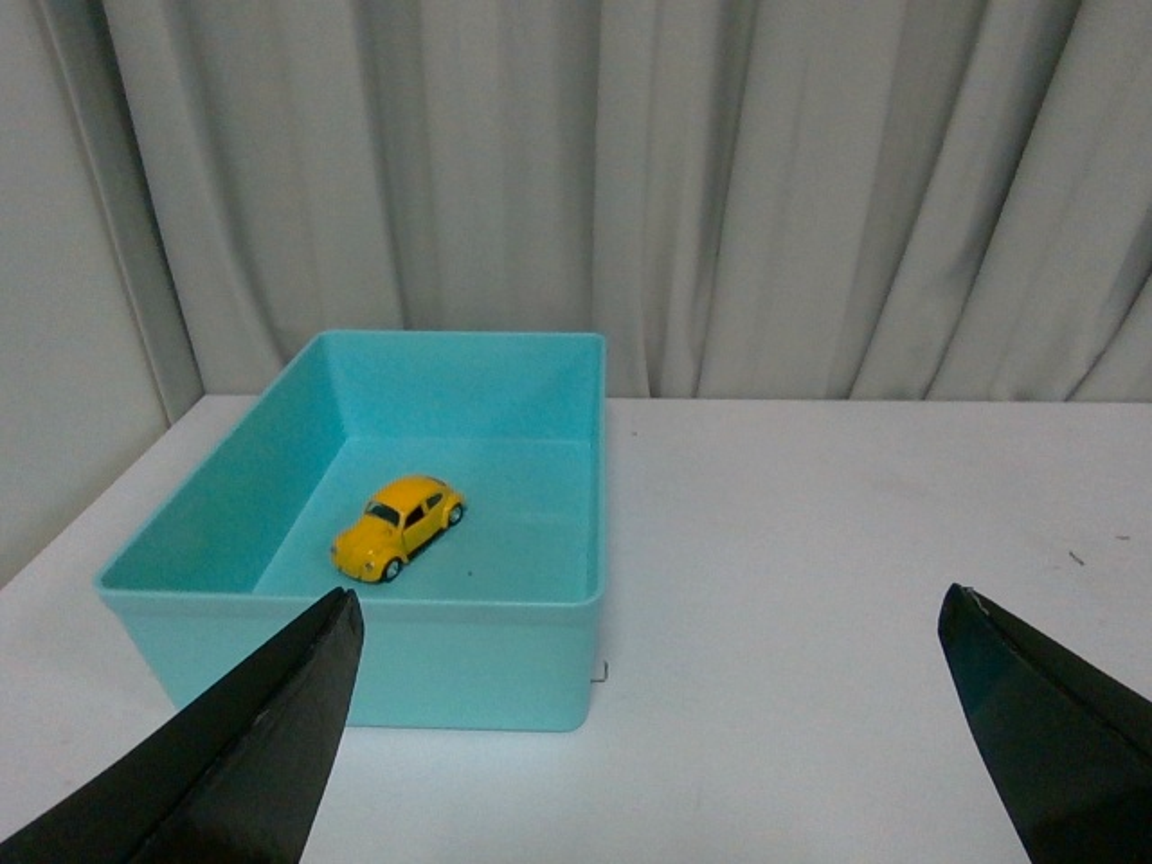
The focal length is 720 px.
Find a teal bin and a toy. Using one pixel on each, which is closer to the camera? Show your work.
Teal bin: at (333, 427), depth ≈ 59.6 cm
Toy: at (414, 508), depth ≈ 46.5 cm
Compare the depths: 46.5 < 59.6
Answer: toy
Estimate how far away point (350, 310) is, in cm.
62.2
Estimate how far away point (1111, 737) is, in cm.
7.3
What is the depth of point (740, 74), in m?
0.529
